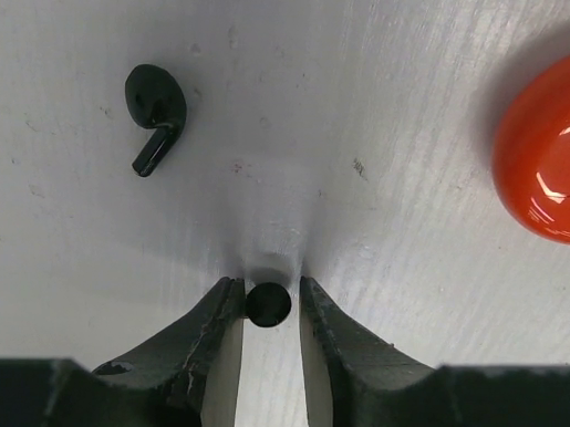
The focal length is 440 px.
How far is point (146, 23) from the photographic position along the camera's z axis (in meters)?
0.11

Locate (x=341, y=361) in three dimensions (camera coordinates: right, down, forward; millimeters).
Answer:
(10, 26, 75)

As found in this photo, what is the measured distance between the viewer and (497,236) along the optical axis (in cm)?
13.1

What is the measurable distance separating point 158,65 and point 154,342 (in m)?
0.07

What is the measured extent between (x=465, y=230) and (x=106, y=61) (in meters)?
0.11

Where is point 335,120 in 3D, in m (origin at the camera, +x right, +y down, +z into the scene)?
(0.013, -0.025, 0.116)

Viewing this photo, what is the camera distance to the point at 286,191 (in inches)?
5.09

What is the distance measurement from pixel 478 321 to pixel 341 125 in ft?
0.29

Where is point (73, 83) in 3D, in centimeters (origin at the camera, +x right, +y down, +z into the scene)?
(-5.7, -3.5, 11.7)

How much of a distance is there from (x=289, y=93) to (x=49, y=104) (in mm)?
68

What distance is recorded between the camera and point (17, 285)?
0.533 ft

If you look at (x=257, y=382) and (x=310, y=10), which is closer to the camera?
(x=310, y=10)

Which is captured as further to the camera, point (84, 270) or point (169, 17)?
point (84, 270)

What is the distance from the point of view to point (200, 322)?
0.318 ft

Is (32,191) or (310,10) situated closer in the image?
(310,10)

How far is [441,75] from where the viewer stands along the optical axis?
0.11 m

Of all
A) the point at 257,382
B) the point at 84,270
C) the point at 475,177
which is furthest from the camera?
the point at 257,382

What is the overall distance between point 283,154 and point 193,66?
0.109 feet

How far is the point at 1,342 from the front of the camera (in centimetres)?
18.4

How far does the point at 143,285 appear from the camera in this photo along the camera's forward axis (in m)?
0.16

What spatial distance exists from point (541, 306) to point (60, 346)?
0.19 metres

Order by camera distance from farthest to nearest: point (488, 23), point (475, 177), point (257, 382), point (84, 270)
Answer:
point (257, 382) → point (84, 270) → point (475, 177) → point (488, 23)

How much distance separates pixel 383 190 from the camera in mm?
126
